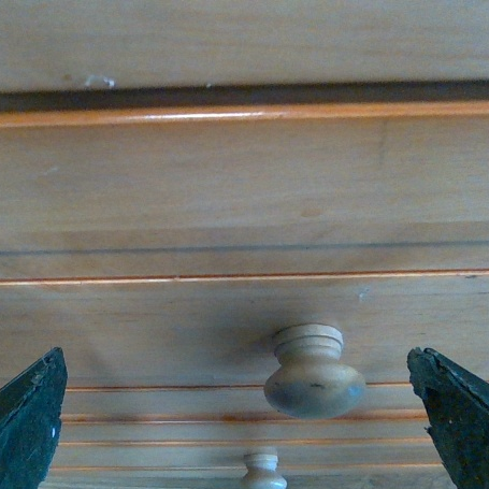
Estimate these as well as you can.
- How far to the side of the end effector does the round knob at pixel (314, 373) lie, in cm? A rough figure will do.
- 2 cm to the right.
